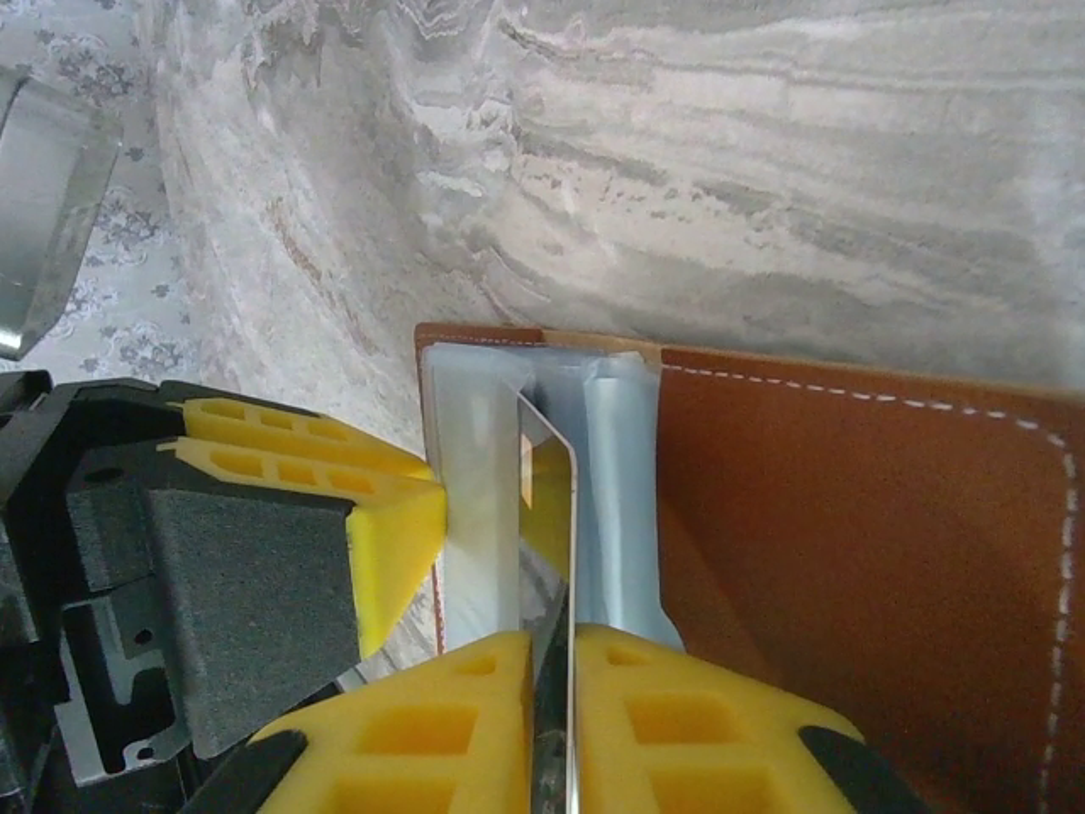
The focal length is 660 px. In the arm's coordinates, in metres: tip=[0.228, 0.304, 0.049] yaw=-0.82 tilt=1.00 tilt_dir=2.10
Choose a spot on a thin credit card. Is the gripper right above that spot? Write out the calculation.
Thin credit card: pixel (546, 511)
Spot straight below the gripper: (693, 597)
Error right in the image: about -0.020 m
Error up in the image: about 0.012 m
Image right, in the arm's axes = (cos(yaw), sin(yaw)) = (cos(-0.82), sin(-0.82)) = (0.682, -0.731)
Image up, in the arm's axes = (-sin(yaw), cos(yaw)) = (0.731, 0.682)
Move = error right * image right + error up * image up = -0.020 * (0.682, -0.731) + 0.012 * (0.731, 0.682) = (-0.005, 0.023) m
Goal = tip + move = (0.228, 0.304) + (-0.005, 0.023) = (0.223, 0.327) m
Length of the move = sqrt((-0.005)^2 + 0.023^2) = 0.024 m
Lined up (within 0.02 m)? 0.024 >= 0.02, so no
